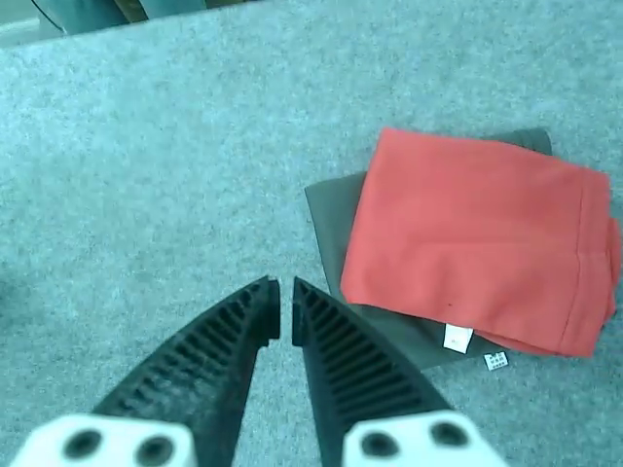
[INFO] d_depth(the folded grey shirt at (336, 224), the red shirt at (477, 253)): 4.7 centimetres
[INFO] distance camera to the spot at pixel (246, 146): 37.5 centimetres
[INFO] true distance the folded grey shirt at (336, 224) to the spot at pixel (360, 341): 23.0 centimetres
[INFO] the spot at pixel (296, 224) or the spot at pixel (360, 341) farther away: The spot at pixel (296, 224)
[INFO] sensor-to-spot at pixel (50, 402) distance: 34.3 centimetres
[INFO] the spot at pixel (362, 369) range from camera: 9.6 centimetres
